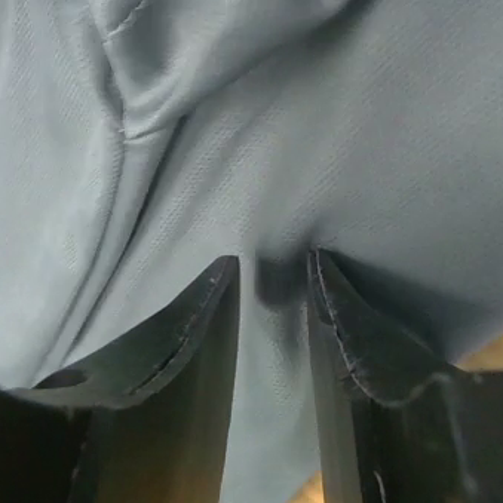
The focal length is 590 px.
1. Does the end effector need a leftward or rightward shift to align with the cloth seen at (439, 52)?
right
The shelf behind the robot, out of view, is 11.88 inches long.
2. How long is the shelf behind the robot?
11.88 inches
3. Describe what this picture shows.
Two dark gripper fingers are close to a wrinkled grey fabric with a seam, with a bit of a light brown surface visible at the lower right.
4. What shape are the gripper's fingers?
They are wedge-like, narrowing toward their tips.
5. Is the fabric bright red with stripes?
No, it's plain grey.
